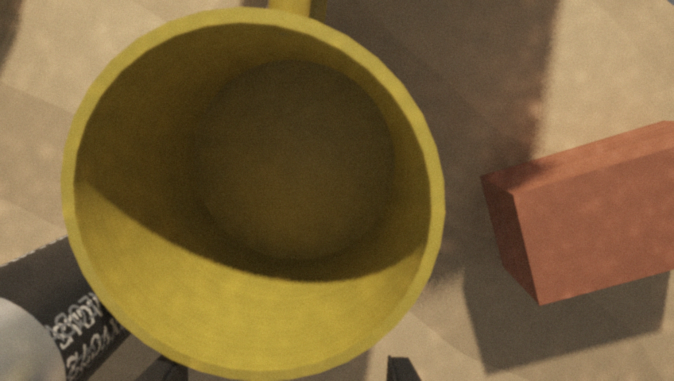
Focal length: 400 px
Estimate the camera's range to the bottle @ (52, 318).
103 mm
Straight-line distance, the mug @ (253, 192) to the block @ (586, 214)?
124 mm
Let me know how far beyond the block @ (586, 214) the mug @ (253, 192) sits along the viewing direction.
33 mm
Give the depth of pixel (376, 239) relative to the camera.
150 mm
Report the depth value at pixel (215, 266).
145 mm
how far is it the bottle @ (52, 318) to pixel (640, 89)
214 mm
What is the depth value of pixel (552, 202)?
134 mm
